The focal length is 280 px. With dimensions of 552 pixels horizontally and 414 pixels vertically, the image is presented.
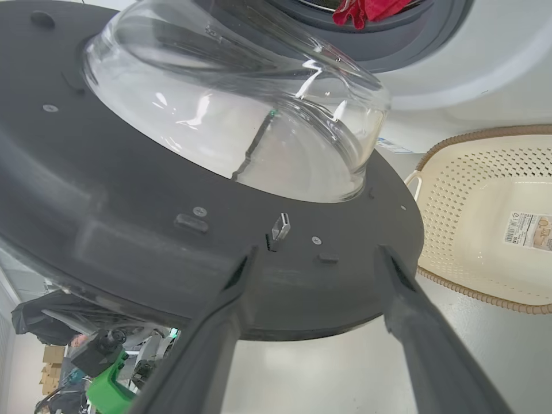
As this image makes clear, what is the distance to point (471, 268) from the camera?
0.482 metres

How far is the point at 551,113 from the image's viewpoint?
264 millimetres

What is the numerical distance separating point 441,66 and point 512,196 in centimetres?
32.1

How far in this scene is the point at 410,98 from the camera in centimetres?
39.1

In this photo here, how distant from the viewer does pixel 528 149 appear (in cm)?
34.7

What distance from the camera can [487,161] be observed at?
0.421 meters

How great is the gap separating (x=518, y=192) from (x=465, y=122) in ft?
0.652

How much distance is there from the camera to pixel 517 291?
1.340 feet

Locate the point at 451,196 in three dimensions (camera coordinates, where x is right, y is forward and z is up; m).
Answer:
(0.315, 0.474, 0.018)

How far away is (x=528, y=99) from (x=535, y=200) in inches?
9.92

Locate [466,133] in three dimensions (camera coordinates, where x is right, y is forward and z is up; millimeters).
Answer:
(293, 400, 115)

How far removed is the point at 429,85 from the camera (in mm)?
345

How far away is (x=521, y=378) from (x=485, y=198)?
0.991 ft

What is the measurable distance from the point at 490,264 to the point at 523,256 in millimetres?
59

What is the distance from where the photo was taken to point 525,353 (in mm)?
382

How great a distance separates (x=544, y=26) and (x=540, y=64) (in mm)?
50

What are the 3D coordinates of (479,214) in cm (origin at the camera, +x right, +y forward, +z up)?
(38.6, 49.2, -1.4)

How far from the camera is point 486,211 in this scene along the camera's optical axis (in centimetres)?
49.2
